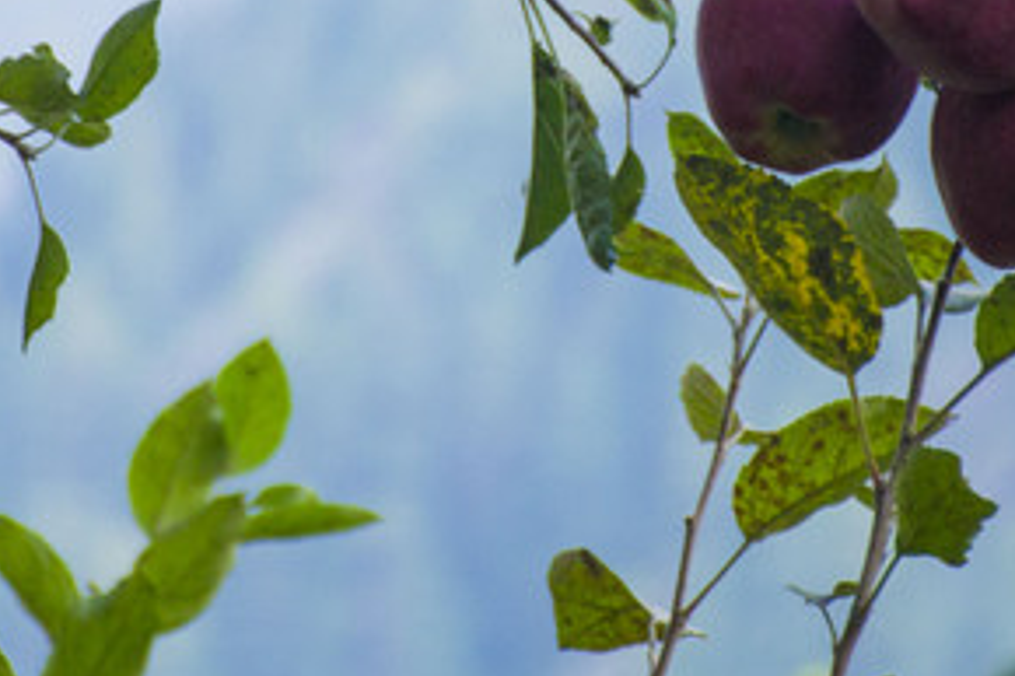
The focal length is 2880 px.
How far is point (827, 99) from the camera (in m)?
0.90
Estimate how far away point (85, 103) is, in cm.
92.6
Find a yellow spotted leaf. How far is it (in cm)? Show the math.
Pixel: (785, 257)
Opposite edges: (691, 155), (876, 352)
Apparent span = √((876 - 691)² + (352 - 155)²) = 270 px
Real span ≈ 8.2 cm
Distance = focal length × real span / apparent span = 2880 × 8.2 / 270 = 87.5 cm
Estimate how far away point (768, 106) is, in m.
0.91
